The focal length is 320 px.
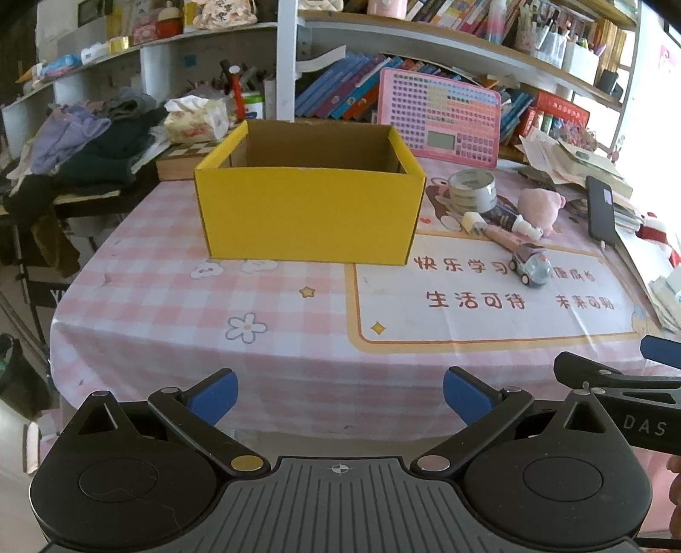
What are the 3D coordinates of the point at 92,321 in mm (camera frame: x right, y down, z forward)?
(-283, 31, 280)

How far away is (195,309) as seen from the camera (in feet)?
1.01

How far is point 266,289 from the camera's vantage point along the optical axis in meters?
0.34

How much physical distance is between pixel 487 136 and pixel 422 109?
18.2 centimetres

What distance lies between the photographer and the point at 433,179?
0.60 metres

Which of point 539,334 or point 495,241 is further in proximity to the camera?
point 495,241

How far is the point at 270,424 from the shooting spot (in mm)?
357

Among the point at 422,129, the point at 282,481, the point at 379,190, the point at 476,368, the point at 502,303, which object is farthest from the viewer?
the point at 422,129

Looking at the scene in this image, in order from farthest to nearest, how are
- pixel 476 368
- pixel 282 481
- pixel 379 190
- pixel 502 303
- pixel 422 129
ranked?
pixel 422 129 > pixel 502 303 > pixel 379 190 > pixel 476 368 > pixel 282 481

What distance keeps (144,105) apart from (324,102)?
0.45 meters

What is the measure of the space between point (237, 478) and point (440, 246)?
41.2 centimetres

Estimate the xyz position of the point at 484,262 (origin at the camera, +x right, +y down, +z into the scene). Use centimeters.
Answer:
(19.7, -4.4, 40.7)

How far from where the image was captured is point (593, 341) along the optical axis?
1.033ft

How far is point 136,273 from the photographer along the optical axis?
34.1cm

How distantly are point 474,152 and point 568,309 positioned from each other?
1.636 ft

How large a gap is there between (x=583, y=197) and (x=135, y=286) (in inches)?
33.80

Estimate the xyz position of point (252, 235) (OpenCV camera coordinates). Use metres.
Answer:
(-0.102, -0.067, 0.348)

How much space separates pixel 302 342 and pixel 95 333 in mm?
239

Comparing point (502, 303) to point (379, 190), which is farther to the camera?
point (502, 303)

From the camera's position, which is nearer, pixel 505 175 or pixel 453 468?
pixel 453 468

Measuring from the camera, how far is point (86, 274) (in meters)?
0.33

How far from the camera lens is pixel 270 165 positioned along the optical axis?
496 millimetres

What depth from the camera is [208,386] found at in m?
0.11
